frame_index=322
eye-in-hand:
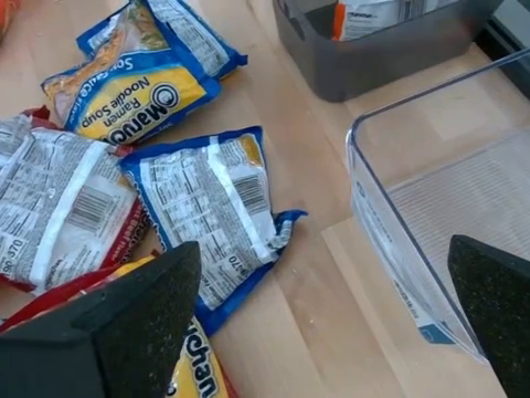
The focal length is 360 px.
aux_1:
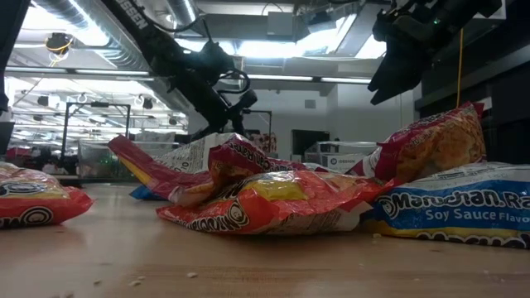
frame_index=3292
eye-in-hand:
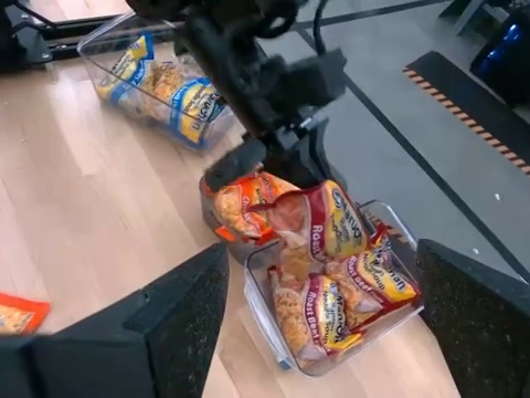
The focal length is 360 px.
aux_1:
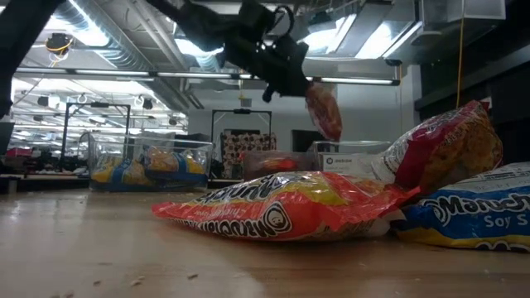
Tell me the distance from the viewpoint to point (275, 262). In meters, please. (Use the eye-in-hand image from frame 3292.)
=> 0.472
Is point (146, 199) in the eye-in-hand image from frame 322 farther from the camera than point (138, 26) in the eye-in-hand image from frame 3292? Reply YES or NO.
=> NO
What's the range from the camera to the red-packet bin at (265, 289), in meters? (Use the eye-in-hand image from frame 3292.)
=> 0.456
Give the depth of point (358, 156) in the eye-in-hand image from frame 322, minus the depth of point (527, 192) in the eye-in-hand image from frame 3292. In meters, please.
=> -1.801
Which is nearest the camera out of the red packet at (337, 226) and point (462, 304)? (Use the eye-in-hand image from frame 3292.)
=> point (462, 304)
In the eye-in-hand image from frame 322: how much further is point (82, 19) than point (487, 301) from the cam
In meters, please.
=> 0.327
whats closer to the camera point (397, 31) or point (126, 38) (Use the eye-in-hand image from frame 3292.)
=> point (126, 38)
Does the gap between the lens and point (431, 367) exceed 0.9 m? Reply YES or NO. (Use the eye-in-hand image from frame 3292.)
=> NO
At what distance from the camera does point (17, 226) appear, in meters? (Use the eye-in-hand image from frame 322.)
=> 0.265
